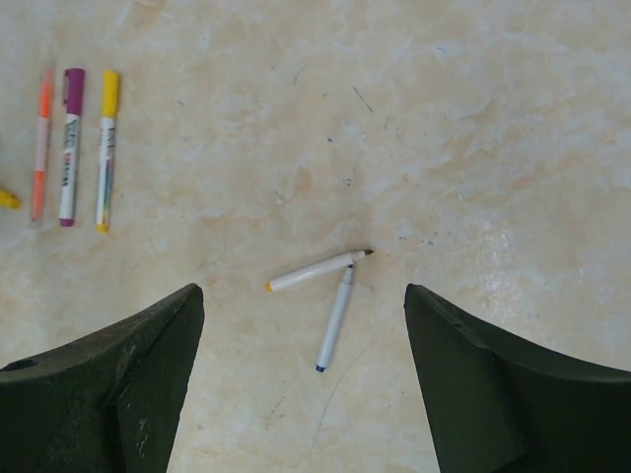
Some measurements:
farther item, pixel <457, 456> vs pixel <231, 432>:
Pixel <231, 432>.
